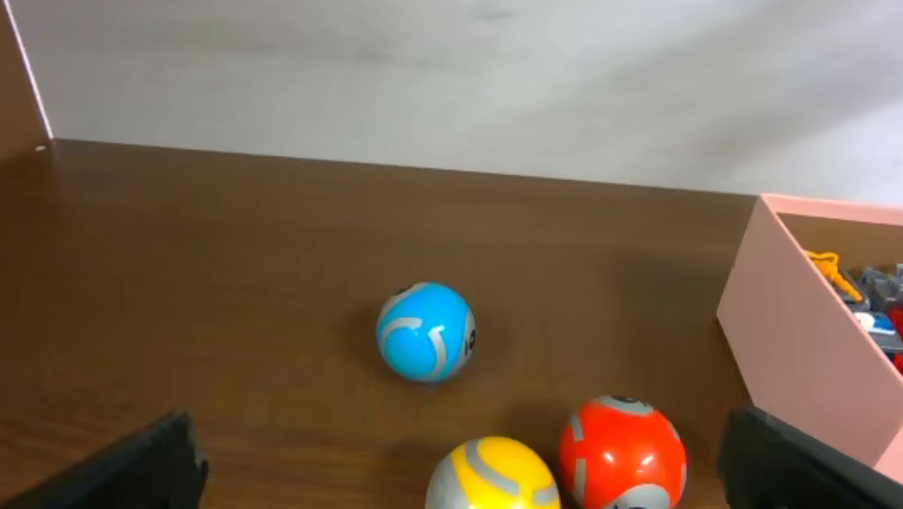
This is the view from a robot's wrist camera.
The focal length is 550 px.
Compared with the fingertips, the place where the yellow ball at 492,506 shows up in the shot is lower.
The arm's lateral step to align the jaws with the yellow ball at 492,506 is 1.1 centimeters right.
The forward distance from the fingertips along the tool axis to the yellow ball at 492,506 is 7.9 centimeters.
